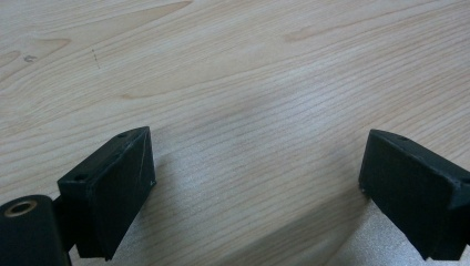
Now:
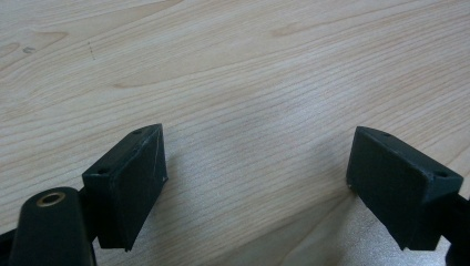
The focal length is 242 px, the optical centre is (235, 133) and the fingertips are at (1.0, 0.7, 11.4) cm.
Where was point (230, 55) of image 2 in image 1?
[241, 63]
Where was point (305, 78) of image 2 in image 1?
[321, 86]
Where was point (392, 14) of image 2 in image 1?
[410, 17]
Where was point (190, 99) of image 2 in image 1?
[202, 110]
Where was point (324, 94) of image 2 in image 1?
[342, 103]
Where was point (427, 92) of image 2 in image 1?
[449, 100]
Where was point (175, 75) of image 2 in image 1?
[185, 85]
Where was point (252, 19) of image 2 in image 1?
[263, 23]
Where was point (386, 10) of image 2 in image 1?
[402, 12]
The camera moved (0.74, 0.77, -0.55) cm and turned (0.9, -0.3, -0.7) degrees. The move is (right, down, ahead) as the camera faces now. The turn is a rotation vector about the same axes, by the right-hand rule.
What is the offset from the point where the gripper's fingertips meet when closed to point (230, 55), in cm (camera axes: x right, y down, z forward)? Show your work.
Same point in image 1: (241, 63)
Lens distortion: small
Without the rotation = (241, 63) rotated by (-0.9, 0.3, 0.7) degrees = (243, 67)
Shift in x = 243 − 230 = 13 px
Pixels from centre = 243 − 235 = 8 px
Depth = (focal length × move right − pixels from centre × move ahead) ÷ shift = (242 × 0.74 − 8 × (-0.55)) ÷ 13 = (179.08 − (-4.4)) ÷ 13 = 183.48 ÷ 13 = 14.1 cm
Right of the camera = (x − centre x) × depth ÷ focal length = (230 − 235) × 14.1 ÷ 242 = -0.3 cm
Down from the camera = (y − centre y) × depth ÷ focal length = (55 − 133) × 14.1 ÷ 242 = -4.5 cm
Offset = (right, down, depth) − fingertips = (-0.3, -4.5, 14.1) − (1.0, 0.7, 11.4) = (-1.3, -5.2, 2.7) cm
Between the fingers? no
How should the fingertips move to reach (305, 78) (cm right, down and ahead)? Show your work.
Same point in image 1: (321, 86)
Lens distortion: small
Without the rotation = (321, 86) rotated by (-0.9, 0.3, 0.7) degrees = (323, 91)
Shift in x = 323 − 305 = 18 px
Pixels from centre = 323 − 235 = 88 px
Depth = (focal length × move right − pixels from centre × move ahead) ÷ shift = (242 × 0.74 − 88 × (-0.55)) ÷ 18 = (179.08 − (-48.4)) ÷ 18 = 227.48 ÷ 18 = 12.6 cm
Right of the camera = (x − centre x) × depth ÷ focal length = (305 − 235) × 12.6 ÷ 242 = 3.6 cm
Down from the camera = (y − centre y) × depth ÷ focal length = (78 − 133) × 12.6 ÷ 242 = -2.9 cm
Offset = (right, down, depth) − fingertips = (3.6, -2.9, 12.6) − (1.0, 0.7, 11.4) = (2.6, -3.6, 1.2) cm
Between the fingers? no
